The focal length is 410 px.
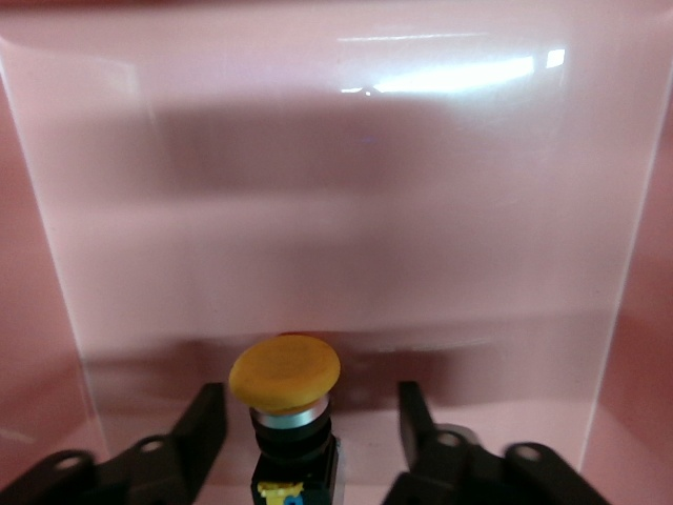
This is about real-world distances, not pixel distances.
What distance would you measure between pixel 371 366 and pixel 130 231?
0.106 m

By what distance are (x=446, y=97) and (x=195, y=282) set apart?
0.112 m

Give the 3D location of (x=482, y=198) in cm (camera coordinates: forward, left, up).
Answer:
(13.6, -4.8, 1.9)

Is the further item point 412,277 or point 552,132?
point 412,277

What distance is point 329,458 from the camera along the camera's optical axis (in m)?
0.153

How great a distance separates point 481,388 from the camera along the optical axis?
0.531ft

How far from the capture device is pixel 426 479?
9.1 cm

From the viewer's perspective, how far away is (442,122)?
12.9cm

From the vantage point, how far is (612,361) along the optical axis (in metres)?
0.148

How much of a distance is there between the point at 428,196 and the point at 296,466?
106 millimetres

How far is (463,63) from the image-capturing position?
4.85 inches

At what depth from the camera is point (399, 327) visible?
0.156m

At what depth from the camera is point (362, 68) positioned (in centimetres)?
12.6

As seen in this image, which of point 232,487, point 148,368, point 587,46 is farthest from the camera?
point 232,487

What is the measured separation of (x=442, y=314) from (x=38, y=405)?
0.162 m

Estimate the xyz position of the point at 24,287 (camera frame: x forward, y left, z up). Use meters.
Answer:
(0.152, 0.119, -0.013)

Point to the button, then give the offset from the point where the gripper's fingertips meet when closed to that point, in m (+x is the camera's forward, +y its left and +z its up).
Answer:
(286, 405), offset (-0.029, 0.007, 0.009)

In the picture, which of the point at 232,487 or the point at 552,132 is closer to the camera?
the point at 552,132
